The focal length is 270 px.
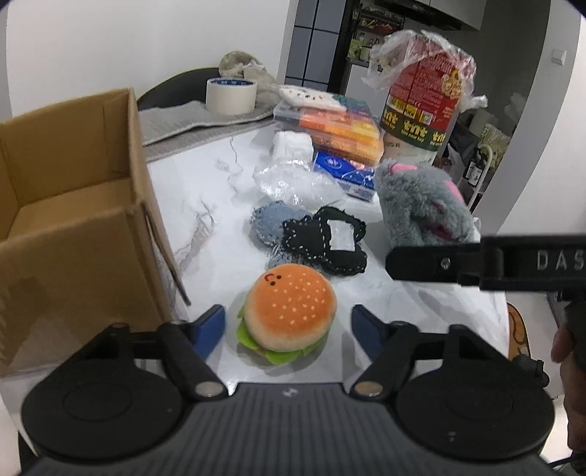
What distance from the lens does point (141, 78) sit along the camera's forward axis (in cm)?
71.2

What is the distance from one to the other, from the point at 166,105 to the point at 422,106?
753 mm

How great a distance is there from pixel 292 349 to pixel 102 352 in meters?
0.087

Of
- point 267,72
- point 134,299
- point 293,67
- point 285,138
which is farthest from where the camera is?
point 293,67

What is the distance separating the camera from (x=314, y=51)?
2028 millimetres

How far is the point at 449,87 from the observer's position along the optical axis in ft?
0.819

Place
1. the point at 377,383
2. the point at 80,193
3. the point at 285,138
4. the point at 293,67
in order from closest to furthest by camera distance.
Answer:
the point at 377,383 < the point at 80,193 < the point at 285,138 < the point at 293,67

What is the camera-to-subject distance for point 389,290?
20.0 cm

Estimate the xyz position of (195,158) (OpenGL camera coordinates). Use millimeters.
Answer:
(-110, 102, -298)

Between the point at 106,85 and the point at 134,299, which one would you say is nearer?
the point at 134,299

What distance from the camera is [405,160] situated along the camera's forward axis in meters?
0.340

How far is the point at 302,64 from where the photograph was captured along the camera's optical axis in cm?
213.1

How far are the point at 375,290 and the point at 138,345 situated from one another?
0.168 m

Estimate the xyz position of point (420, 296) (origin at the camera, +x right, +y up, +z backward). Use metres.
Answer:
(0.107, -0.043, -0.200)

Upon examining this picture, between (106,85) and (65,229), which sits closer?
(65,229)

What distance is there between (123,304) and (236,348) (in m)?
0.075

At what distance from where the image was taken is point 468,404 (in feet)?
0.149

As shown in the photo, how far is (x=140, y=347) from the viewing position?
0.079 m

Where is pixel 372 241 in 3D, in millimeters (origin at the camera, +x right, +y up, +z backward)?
(76, 3, -239)

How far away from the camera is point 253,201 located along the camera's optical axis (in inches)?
9.96

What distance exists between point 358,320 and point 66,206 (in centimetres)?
26.0

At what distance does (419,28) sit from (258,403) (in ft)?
9.030
